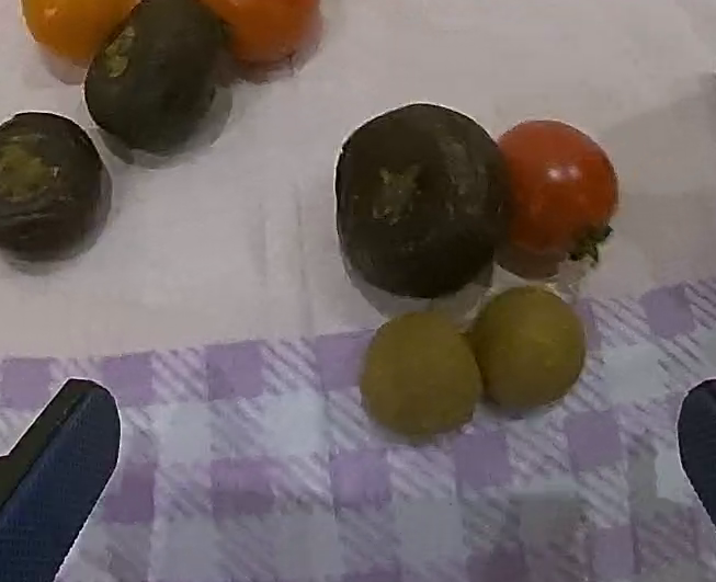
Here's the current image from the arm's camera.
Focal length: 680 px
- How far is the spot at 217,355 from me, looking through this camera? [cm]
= 14.7
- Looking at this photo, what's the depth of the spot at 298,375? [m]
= 0.145
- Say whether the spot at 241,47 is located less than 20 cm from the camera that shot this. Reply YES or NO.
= YES
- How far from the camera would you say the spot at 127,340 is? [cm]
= 14.8
